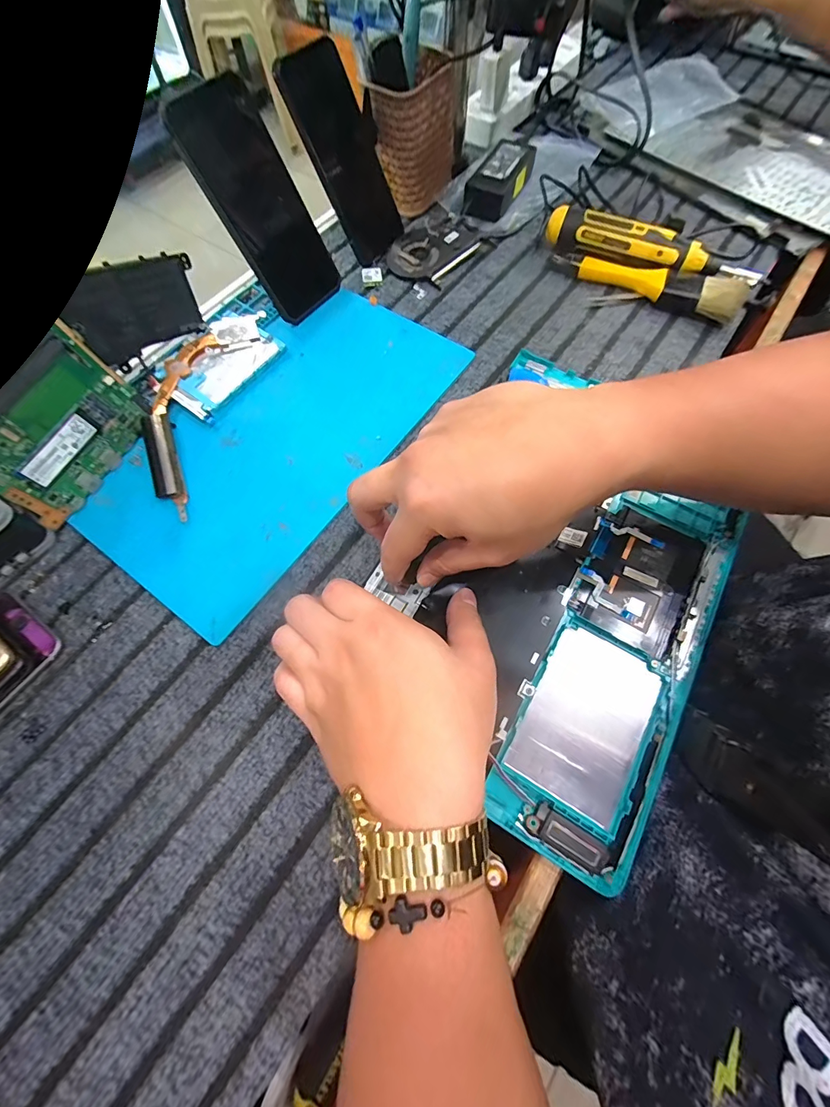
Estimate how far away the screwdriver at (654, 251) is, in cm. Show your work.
Edge pixels: (544, 231), (762, 274)
Real size across the line of sight: about 22.7 cm
Size in pixels = sqrt((762 - 544)^2 + (274 - 231)^2) = 222 px
Focal length: about 410 px
Distance = focal length * real size / size in pixels = 410 * 22.7 / 222 = 41.9 cm
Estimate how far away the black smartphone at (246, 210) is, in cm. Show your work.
Edge pixels: (194, 85), (313, 312)
Real size across the line of sight: about 22.9 cm
Size in pixels = sqrt((313 - 194)^2 + (312 - 85)^2) = 256 px
Distance = focal length * real size / size in pixels = 410 * 22.9 / 256 = 36.7 cm
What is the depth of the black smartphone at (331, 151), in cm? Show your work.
Edge pixels: (298, 49), (388, 251)
Real size across the line of sight: about 21.9 cm
Size in pixels = sqrt((388 - 298)^2 + (251 - 49)^2) = 221 px
Distance = focal length * real size / size in pixels = 410 * 21.9 / 221 = 40.6 cm
